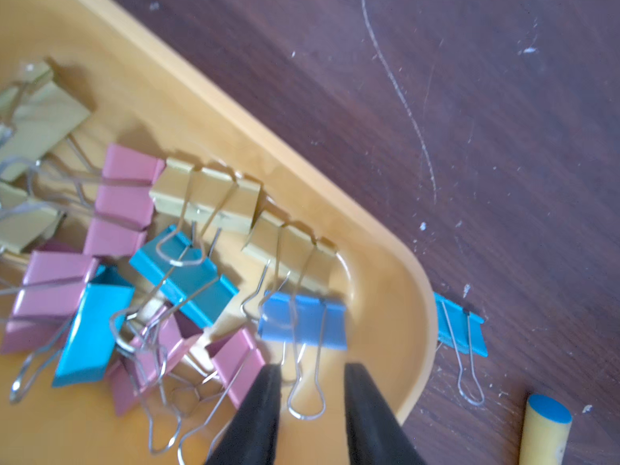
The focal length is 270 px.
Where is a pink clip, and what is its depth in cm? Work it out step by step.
Position in the image: (123, 202)
Edges: (112, 255), (137, 152)
Size in the image = sqrt((137 - 112)**2 + (255 - 152)**2) = 106 px
Actual size ~ 5.2 cm
Depth = focal length * actual size / size in the image = 270 * 5.2 / 106 = 13.2 cm
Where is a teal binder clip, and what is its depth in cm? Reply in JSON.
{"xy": [107, 295], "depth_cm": 13.6}
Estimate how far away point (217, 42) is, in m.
0.156
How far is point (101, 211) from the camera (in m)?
0.134
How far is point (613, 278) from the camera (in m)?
0.235
